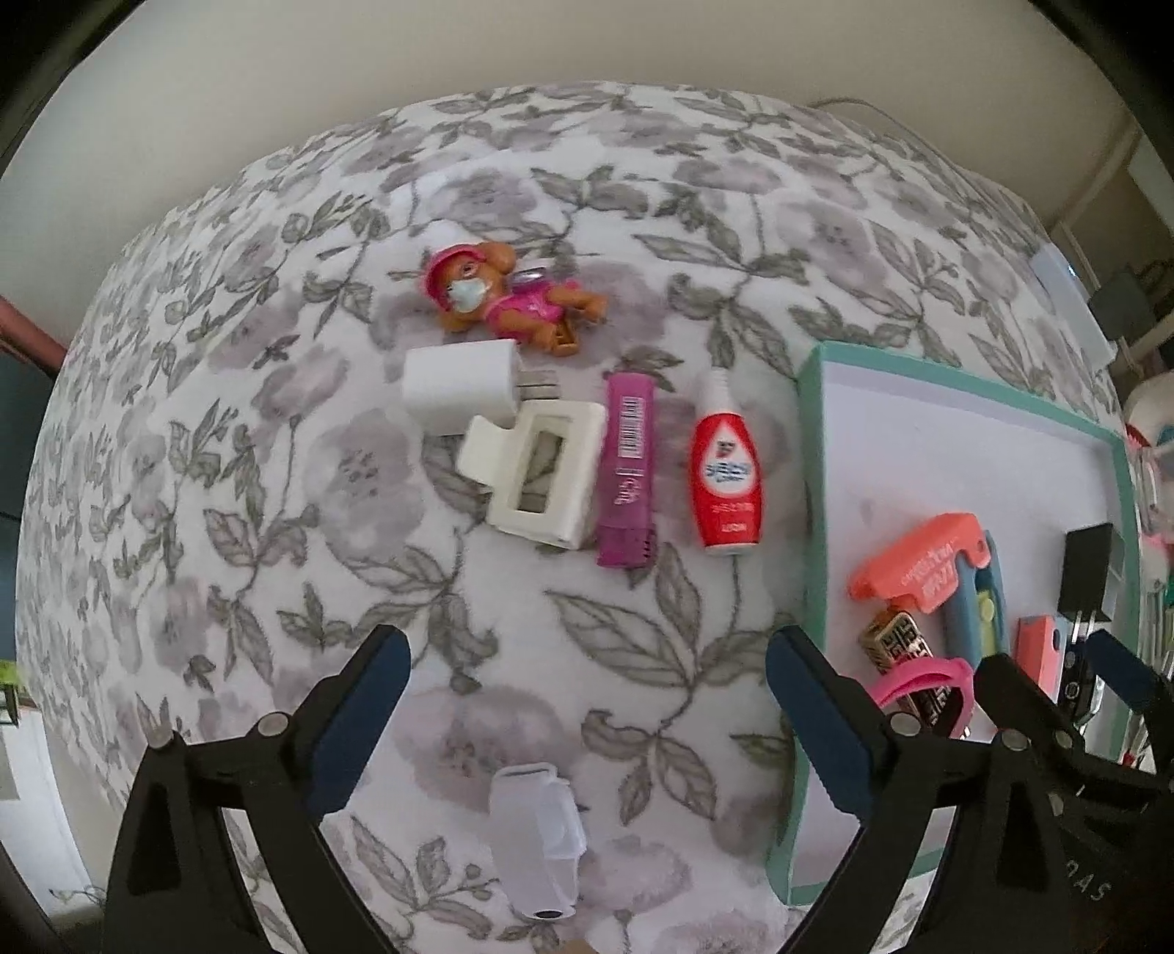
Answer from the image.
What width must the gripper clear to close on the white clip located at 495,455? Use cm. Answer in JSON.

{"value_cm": 5.0}

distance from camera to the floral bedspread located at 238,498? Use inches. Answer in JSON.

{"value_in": 7.7}

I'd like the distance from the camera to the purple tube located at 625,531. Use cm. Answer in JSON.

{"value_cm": 16.9}

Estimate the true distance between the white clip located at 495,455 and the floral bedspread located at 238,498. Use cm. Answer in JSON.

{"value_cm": 16.1}

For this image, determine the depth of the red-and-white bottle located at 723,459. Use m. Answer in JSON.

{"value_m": 0.163}

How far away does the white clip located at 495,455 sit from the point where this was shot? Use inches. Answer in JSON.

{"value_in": 6.5}

